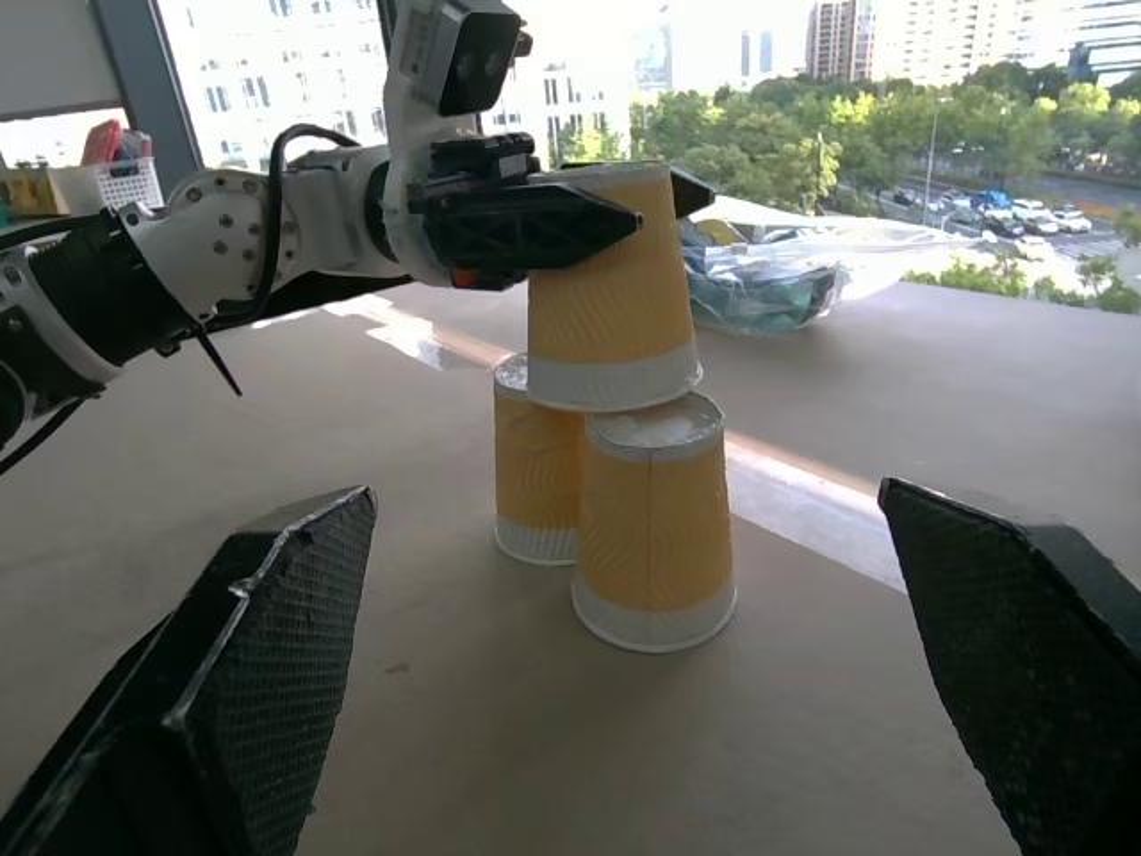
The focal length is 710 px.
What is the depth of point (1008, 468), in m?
0.355
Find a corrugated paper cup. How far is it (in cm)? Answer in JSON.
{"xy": [655, 592], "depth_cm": 26.8}
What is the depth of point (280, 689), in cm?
7.1
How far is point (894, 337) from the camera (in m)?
0.541
